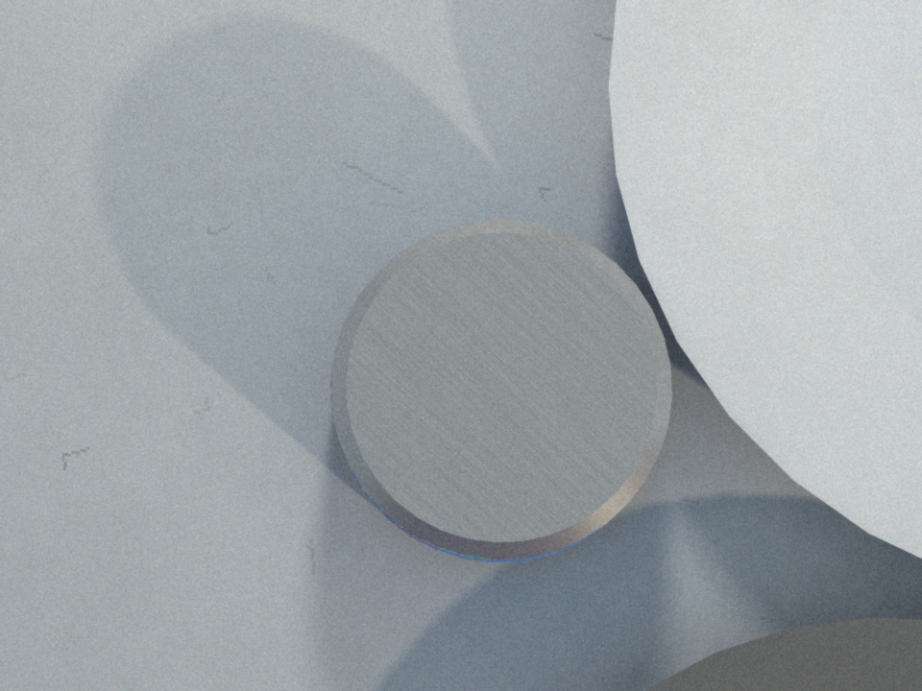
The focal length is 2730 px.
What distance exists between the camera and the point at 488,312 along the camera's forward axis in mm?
675

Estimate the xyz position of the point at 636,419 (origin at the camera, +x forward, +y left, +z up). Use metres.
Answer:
(0.673, -0.043, -0.018)

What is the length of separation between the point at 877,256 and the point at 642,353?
0.250 ft

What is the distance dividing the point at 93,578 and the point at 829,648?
0.619 ft

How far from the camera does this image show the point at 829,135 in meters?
0.712

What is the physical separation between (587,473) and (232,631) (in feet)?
0.340

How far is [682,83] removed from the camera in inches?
27.54

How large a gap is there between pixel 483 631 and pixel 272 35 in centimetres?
16.6

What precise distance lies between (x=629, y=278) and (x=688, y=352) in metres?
0.024

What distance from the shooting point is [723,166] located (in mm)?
702

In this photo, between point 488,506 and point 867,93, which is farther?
point 867,93

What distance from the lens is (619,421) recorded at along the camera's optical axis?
67.2cm

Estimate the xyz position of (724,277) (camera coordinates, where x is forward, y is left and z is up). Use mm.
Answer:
(694, -67, 17)

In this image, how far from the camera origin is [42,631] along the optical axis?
701mm

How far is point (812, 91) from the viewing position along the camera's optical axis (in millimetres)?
713

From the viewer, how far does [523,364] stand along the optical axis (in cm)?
67.4

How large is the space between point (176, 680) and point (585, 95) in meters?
0.186

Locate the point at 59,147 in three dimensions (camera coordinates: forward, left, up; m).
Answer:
(0.715, 0.105, 0.052)

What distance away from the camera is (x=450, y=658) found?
0.701 m
